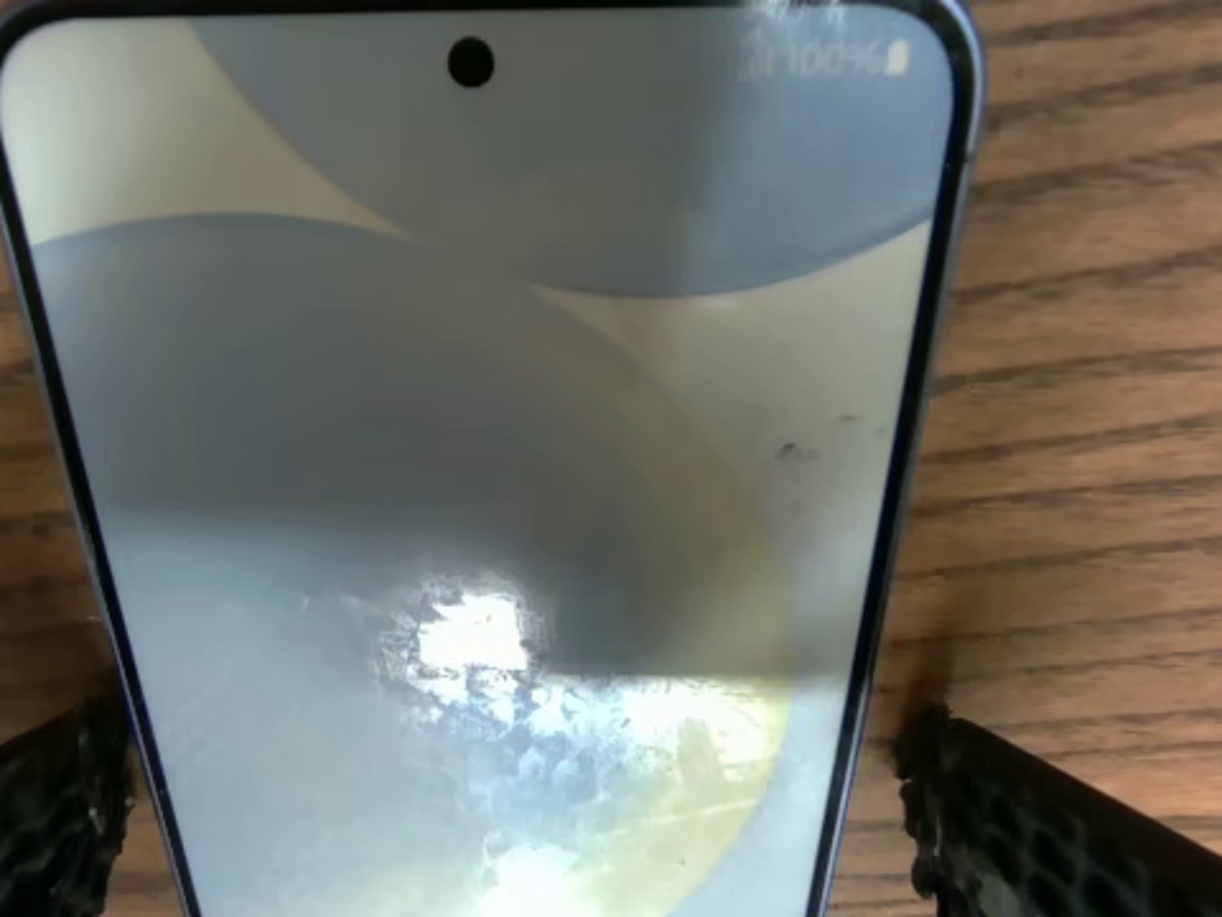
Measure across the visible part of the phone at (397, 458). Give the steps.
Actual size ≈ 7.6 cm
Endpoints: (64, 458), (910, 458)
Size in pixels = 910 − 64 = 846 px
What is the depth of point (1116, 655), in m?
0.09
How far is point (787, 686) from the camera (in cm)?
8.4
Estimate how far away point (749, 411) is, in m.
0.07
